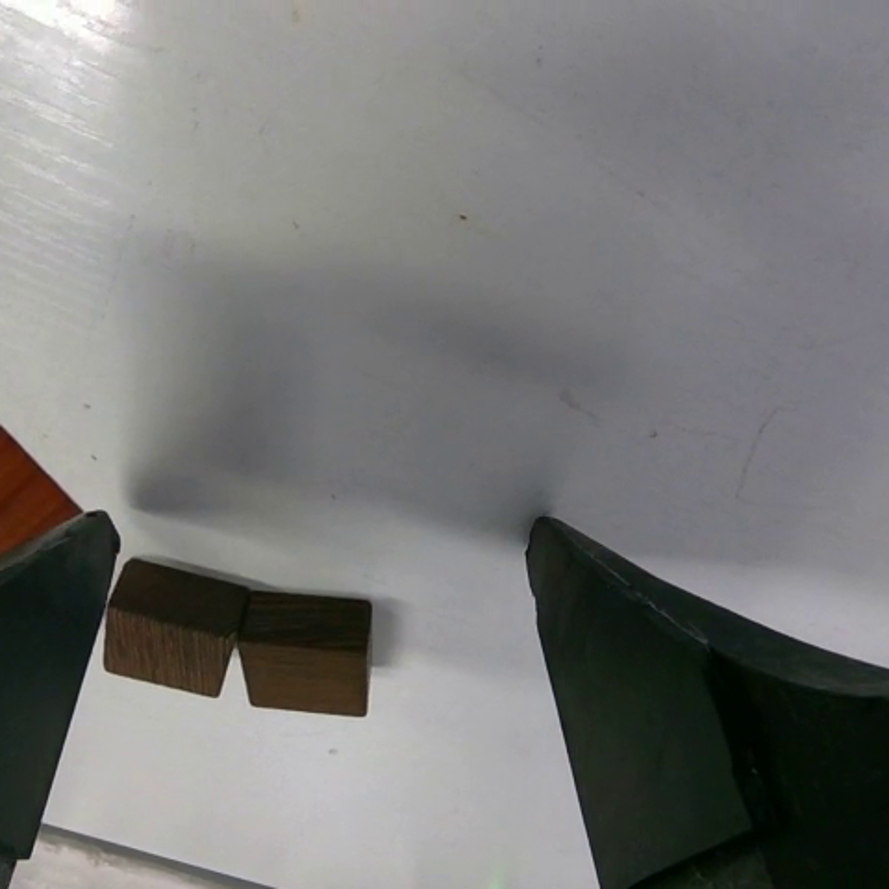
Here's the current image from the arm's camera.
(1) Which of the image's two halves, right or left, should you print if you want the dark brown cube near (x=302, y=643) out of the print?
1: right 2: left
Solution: 1
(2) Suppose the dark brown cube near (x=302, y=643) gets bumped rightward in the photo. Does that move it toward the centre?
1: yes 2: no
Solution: 1
